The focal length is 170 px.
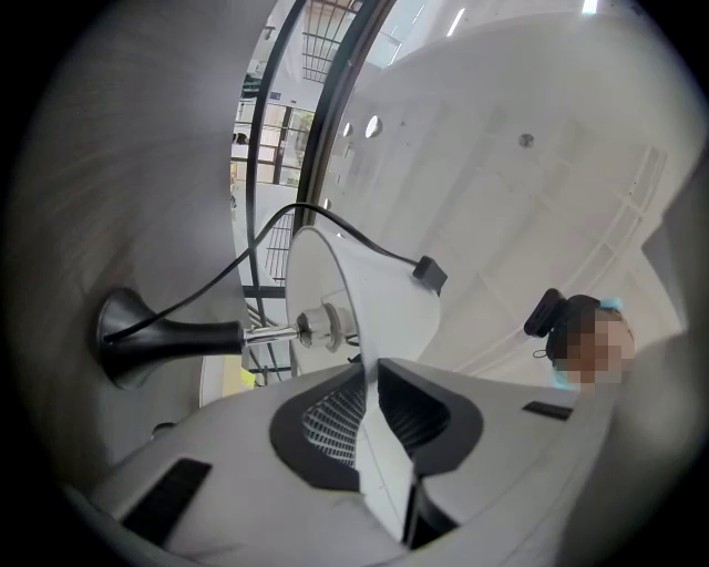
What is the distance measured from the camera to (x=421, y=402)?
6.4 cm

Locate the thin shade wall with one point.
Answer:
(378, 288)
